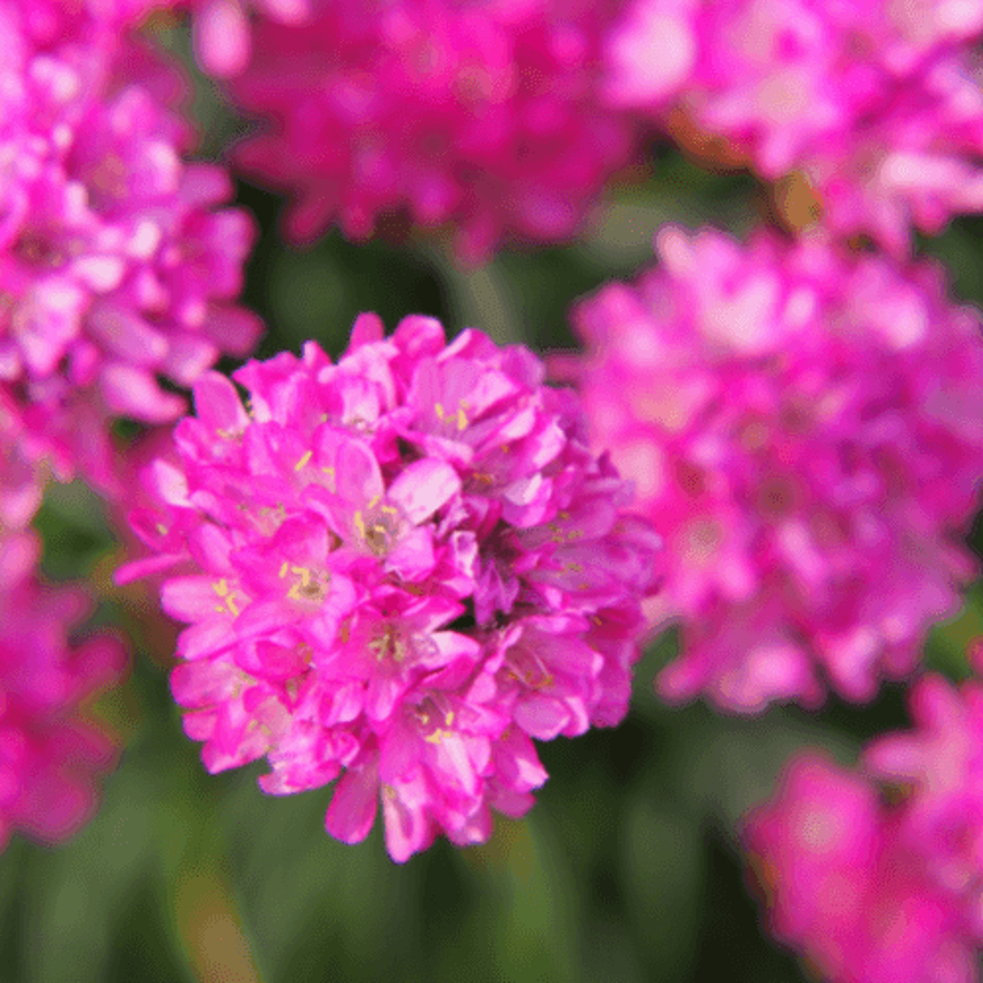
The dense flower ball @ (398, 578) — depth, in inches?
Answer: 3.0 in
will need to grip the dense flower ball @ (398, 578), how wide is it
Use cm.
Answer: 2.4 cm
